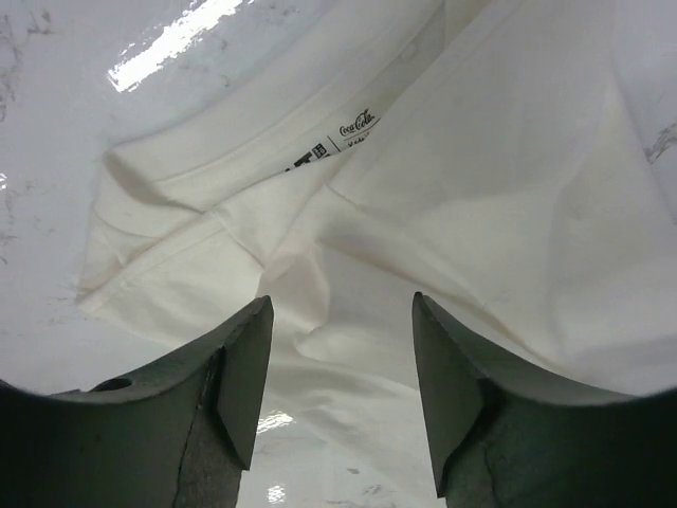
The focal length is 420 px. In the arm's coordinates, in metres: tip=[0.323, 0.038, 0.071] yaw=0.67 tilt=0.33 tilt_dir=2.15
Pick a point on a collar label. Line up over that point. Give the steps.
Collar label: pixel (354, 125)
Spot straight below the gripper: (337, 242)
Offset right in the picture ≈ 0.008 m
Offset up in the picture ≈ 0.051 m
Picture right, in the arm's axes = (cos(yaw), sin(yaw)) = (cos(0.67), sin(0.67)) = (0.784, 0.621)
Picture up, in the arm's axes = (-sin(yaw), cos(yaw)) = (-0.621, 0.784)
Move = offset right × picture right + offset up × picture up = 0.008 × (0.784, 0.621) + 0.051 × (-0.621, 0.784) = (-0.025, 0.045) m
New position = tip + move = (0.323, 0.038) + (-0.025, 0.045) = (0.298, 0.083) m
Length of the move = √((-0.025)² + 0.045²) = 0.051 m
Lined up to begin with (within 0.02 m)? 0.051 ≥ 0.02, so no
